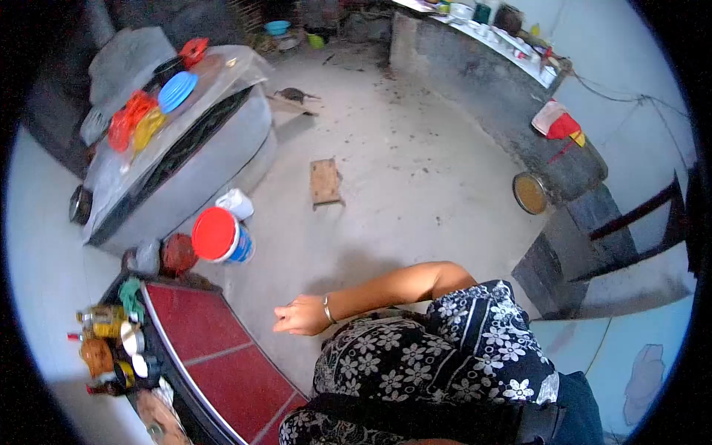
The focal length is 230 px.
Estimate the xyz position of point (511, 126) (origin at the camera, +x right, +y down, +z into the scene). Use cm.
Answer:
(127.8, -76.0, 140.8)

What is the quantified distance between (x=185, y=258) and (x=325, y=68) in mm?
2087

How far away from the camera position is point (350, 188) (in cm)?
153.8

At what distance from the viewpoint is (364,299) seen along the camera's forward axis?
1.212 ft

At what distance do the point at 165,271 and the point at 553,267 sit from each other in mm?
2986

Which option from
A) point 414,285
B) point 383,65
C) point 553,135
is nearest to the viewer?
point 414,285

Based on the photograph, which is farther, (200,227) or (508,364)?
(200,227)

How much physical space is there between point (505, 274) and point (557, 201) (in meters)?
0.842

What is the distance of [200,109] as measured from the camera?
2.606 feet

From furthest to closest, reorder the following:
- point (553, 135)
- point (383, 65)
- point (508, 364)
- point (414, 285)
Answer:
point (383, 65)
point (553, 135)
point (414, 285)
point (508, 364)

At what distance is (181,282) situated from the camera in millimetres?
1151

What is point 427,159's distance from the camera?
1623 millimetres

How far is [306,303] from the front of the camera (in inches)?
15.16

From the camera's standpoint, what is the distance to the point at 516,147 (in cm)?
145.0

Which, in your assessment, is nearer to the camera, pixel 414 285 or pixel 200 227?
pixel 414 285

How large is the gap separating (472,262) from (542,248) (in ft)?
2.450

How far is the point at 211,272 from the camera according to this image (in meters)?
1.258

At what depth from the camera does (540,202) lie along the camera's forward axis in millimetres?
1423

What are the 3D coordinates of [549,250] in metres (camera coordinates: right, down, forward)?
(1.657, 0.261, 1.396)

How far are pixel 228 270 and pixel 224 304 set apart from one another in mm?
246

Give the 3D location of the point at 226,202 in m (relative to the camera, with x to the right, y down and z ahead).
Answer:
(-0.795, -0.109, 1.256)

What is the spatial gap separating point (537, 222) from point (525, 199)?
216 millimetres

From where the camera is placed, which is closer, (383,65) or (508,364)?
(508,364)
